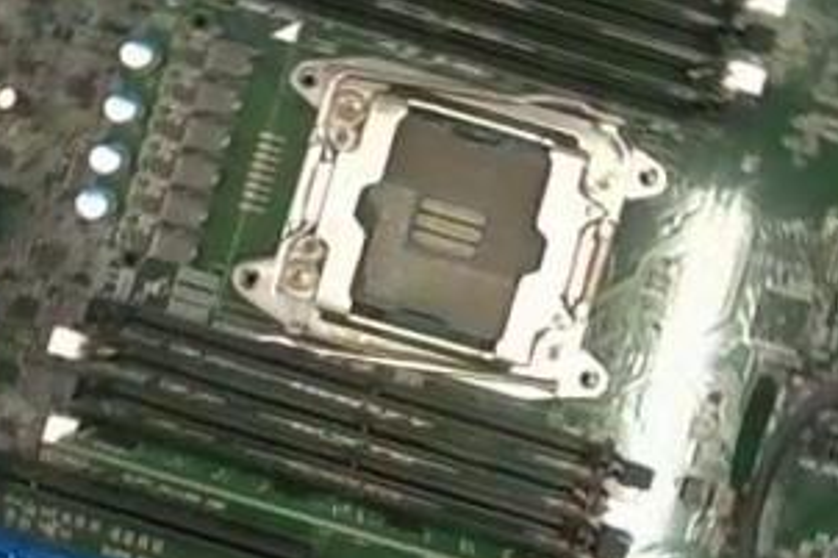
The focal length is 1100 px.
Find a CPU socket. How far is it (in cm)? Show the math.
Pixel: (445, 245)
Edges: (418, 367), (480, 88)
Apparent size = sqrt((480 - 418)**2 + (367 - 88)**2) = 286 px
Actual size ~ 7.6 cm
Depth = focal length * actual size / apparent size = 1100 * 7.6 / 286 = 29.2 cm
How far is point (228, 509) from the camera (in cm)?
29.4
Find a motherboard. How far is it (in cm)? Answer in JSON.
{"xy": [389, 229], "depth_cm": 29.0}
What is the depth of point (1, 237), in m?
0.29
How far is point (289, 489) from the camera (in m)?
0.29
